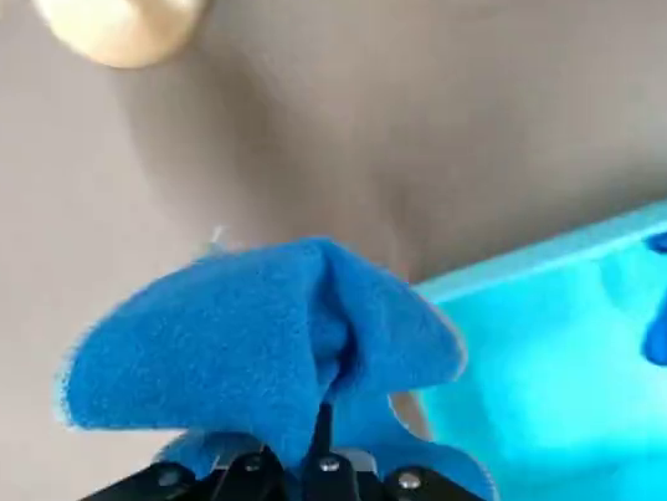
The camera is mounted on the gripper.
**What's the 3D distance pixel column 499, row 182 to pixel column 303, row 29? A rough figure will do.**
20 cm.

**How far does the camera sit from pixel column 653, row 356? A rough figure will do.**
40 cm.

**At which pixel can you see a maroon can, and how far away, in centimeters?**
I don't see the maroon can anywhere in the frame.

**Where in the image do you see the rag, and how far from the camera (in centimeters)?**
column 266, row 349, 12 cm

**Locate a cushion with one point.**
I can't spot any cushion.

